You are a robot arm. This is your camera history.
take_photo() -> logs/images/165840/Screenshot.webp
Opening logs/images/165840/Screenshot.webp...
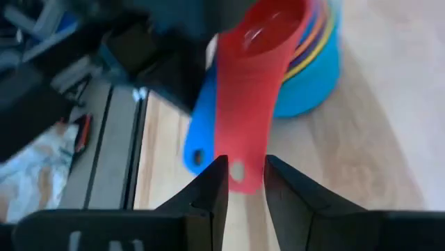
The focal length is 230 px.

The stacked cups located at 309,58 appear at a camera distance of 5.2 inches.
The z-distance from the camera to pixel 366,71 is 6.1 inches.
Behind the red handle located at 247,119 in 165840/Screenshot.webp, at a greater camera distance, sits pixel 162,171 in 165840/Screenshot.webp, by 3.8 inches.
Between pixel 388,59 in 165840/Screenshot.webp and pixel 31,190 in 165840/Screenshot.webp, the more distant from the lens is pixel 31,190 in 165840/Screenshot.webp.
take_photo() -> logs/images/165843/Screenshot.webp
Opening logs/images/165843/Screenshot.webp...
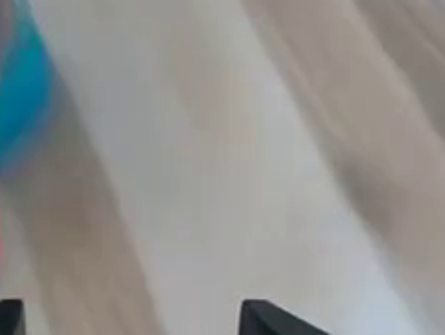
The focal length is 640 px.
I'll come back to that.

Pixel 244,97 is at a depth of 11.4 inches.
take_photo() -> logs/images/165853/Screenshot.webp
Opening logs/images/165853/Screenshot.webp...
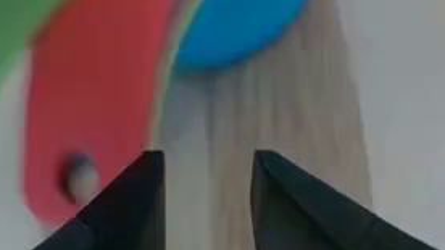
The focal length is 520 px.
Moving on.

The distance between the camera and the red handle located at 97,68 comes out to 5.8 inches.
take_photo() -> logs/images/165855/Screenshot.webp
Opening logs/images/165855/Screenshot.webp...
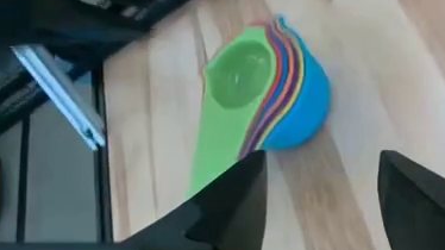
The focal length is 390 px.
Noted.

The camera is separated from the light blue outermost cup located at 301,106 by 9.9 inches.
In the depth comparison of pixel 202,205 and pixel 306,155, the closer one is pixel 202,205.
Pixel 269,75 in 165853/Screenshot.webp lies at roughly 6.7 inches from the camera.
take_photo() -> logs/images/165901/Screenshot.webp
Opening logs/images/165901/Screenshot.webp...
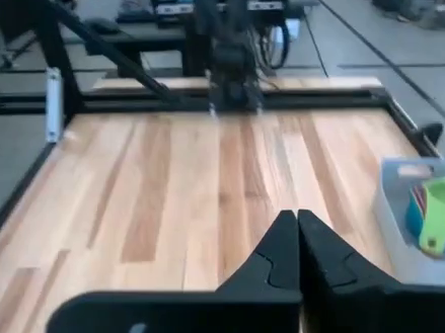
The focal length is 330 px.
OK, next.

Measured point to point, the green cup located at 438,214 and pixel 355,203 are 5.5 inches apart.
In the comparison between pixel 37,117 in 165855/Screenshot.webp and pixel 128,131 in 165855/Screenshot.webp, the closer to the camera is pixel 128,131 in 165855/Screenshot.webp.
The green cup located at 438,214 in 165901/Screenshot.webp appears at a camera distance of 15.8 inches.
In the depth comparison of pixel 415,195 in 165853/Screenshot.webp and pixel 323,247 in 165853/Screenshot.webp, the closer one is pixel 323,247 in 165853/Screenshot.webp.
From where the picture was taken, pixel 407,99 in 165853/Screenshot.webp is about 6.1 inches away.
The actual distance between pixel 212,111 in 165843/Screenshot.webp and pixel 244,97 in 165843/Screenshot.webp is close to 0.6 inches.
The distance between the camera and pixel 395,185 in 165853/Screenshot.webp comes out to 5.7 inches.
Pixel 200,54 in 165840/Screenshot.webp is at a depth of 5.8 inches.
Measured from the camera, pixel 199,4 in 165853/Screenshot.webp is 5.9 inches away.
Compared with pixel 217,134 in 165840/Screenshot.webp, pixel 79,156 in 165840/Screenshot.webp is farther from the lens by 67.2 inches.
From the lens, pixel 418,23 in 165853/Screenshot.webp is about 6.4 inches away.
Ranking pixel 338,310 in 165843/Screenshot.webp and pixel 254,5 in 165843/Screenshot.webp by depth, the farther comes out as pixel 254,5 in 165843/Screenshot.webp.
